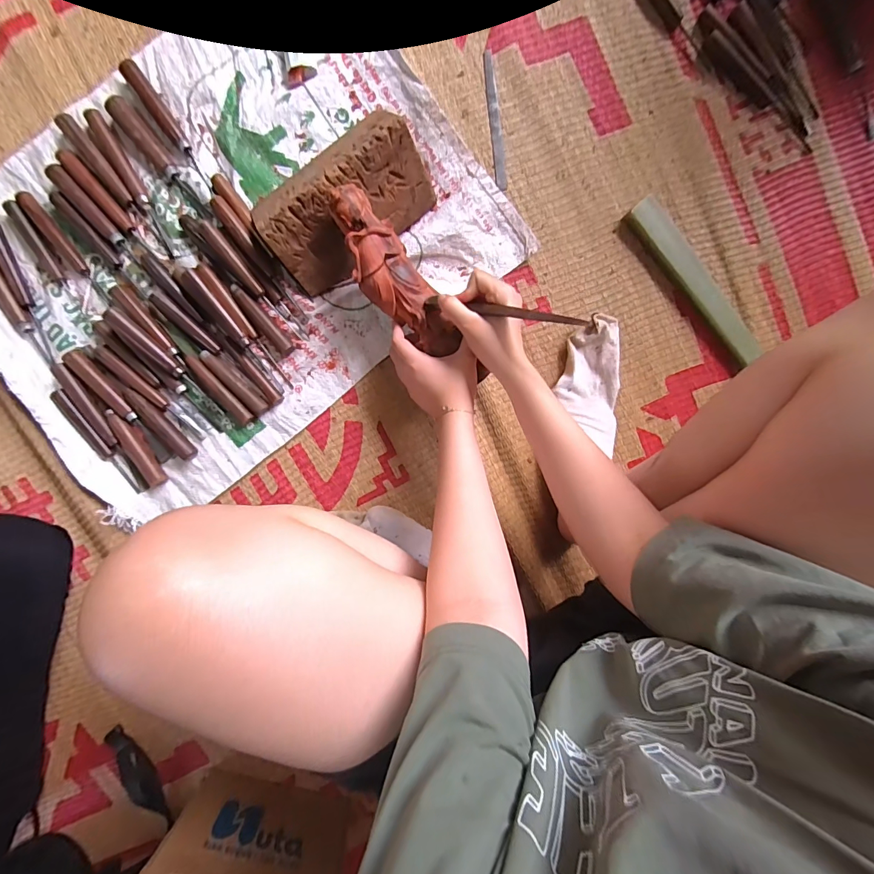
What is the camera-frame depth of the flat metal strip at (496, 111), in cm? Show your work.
Edges: (487, 49), (503, 191)
Actual span across the line of sight ≈ 18.5 cm
Span in the image = √((503 - 487)² + (191 - 49)²) = 143 px
Focal length ≈ 400 px
Distance = focal length × actual span / span in the image = 400 × 18.5 / 143 = 51.7 cm
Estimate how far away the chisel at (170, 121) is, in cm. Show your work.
Edges: (123, 61), (209, 182)
Actual span across the line of sight ≈ 18.5 cm
Span in the image = √((209 - 123)² + (182 - 61)²) = 148 px
Distance = focal length × actual span / span in the image = 400 × 18.5 / 148 = 50.0 cm
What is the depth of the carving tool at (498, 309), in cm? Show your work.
Edges: (425, 304), (591, 322)
Actual span across the line of sight ≈ 16.8 cm
Span in the image = √((591 - 425)² + (322 - 304)²) = 167 px
Distance = focal length × actual span / span in the image = 400 × 16.8 / 167 = 40.2 cm
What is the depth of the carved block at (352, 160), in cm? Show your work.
Edges: (274, 256), (416, 145)
Actual span across the line of sight ≈ 21.9 cm
Span in the image = √((416 - 274)² + (256 - 145)²) = 180 px
Distance = focal length × actual span / span in the image = 400 × 21.9 / 180 = 48.7 cm
